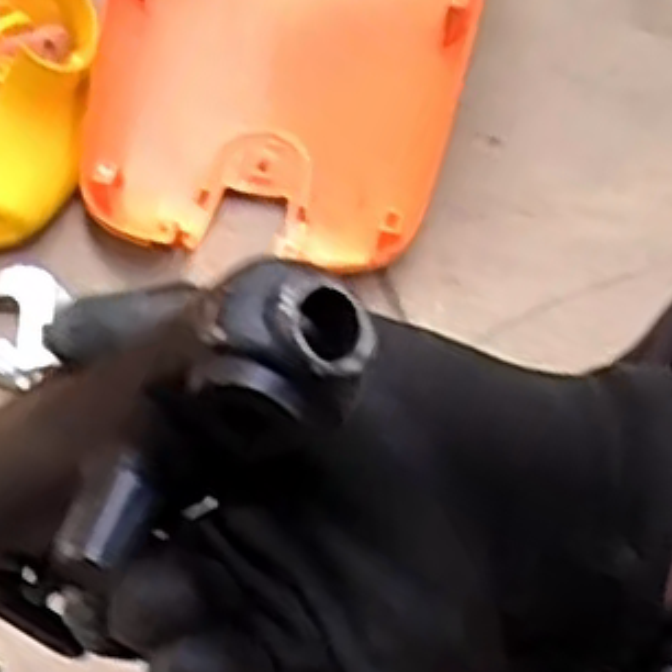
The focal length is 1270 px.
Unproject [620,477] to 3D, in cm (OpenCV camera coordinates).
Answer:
(6.0, 3.0, 27.3)

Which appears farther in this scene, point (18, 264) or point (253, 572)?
point (18, 264)

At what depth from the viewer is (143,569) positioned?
26.2 cm

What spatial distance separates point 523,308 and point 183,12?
0.380 metres

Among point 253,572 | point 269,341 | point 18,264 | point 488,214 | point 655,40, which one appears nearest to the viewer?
point 269,341

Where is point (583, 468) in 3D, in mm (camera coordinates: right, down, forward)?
(52, 28, 272)

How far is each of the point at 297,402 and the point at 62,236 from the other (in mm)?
810

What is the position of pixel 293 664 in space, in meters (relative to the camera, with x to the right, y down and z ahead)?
(-0.010, 0.078, 0.298)

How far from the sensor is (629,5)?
1.263 meters

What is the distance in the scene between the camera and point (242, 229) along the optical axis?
103.2cm

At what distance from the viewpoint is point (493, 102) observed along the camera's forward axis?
1136 millimetres

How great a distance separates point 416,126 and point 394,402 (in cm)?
78.8

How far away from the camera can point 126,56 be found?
41.85 inches

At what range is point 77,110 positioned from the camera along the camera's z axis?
0.972m

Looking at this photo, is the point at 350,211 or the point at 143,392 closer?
the point at 143,392

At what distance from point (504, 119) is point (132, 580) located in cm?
92.3

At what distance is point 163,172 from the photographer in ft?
3.431

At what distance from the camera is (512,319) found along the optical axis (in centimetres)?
102.5

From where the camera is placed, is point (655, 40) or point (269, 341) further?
point (655, 40)

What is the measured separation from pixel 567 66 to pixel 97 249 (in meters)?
0.481

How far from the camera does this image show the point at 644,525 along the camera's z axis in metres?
0.271

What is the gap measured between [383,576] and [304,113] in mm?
802

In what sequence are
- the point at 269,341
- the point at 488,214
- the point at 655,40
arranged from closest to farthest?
the point at 269,341 < the point at 488,214 < the point at 655,40
